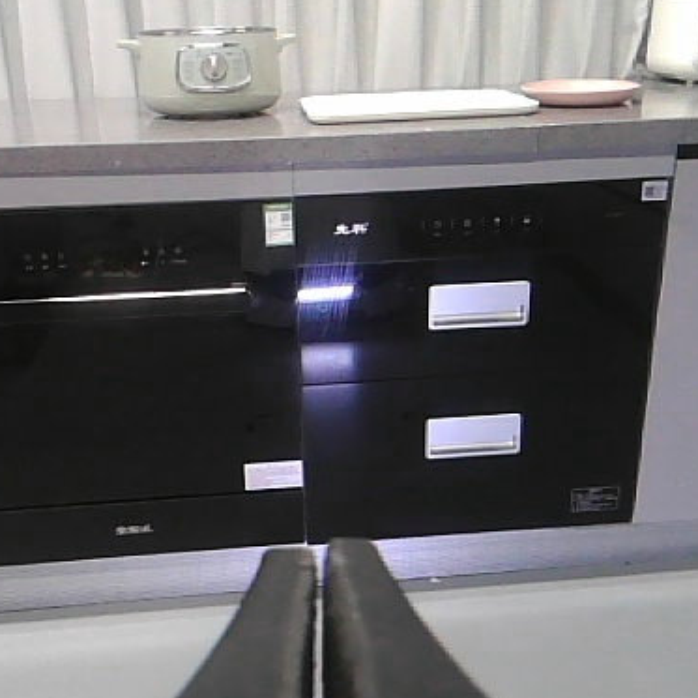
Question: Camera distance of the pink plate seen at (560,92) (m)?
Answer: ~1.55 m.

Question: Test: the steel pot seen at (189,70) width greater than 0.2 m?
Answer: No.

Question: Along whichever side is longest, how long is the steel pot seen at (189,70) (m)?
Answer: ~0.24 m.

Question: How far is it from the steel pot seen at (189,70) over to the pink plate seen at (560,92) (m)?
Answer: ~0.61 m.

